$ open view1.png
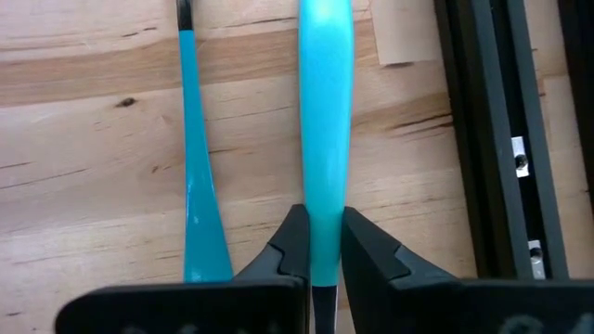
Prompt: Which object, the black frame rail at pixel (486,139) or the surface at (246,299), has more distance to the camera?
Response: black frame rail at pixel (486,139)

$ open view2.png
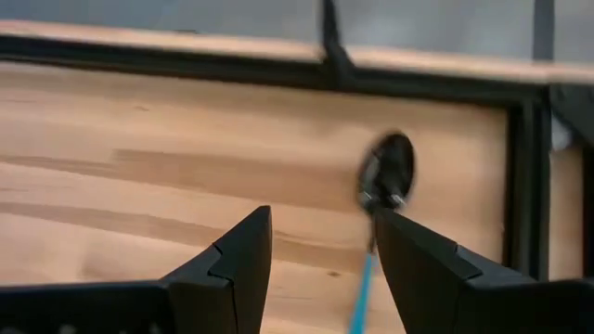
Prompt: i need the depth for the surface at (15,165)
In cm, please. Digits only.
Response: 27.4

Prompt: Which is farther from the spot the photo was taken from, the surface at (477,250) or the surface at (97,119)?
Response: surface at (97,119)

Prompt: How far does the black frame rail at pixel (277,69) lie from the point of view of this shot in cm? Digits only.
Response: 25.1

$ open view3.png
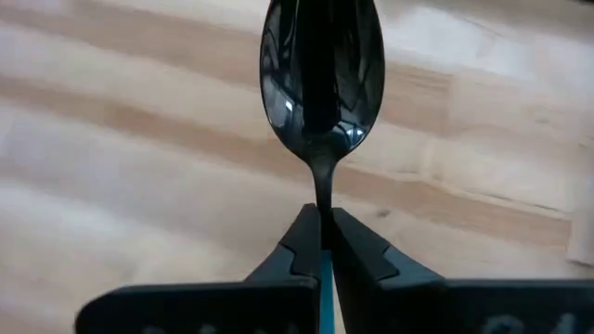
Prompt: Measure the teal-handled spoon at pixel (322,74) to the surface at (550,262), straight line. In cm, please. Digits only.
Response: 15.4

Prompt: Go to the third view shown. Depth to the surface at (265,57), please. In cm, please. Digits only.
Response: 9.9

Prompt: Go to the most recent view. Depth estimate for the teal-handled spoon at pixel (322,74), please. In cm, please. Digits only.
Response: 9.5

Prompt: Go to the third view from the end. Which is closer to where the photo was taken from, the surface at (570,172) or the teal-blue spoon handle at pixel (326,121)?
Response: teal-blue spoon handle at pixel (326,121)

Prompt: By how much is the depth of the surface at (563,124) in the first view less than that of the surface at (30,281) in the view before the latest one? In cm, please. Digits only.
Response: 13.0

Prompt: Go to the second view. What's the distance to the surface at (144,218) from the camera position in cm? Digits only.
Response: 25.4

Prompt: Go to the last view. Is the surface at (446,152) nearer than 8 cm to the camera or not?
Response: Nope

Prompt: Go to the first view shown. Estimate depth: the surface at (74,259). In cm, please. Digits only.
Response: 10.4

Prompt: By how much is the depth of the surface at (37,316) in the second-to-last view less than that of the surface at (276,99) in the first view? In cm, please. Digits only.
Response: 7.8

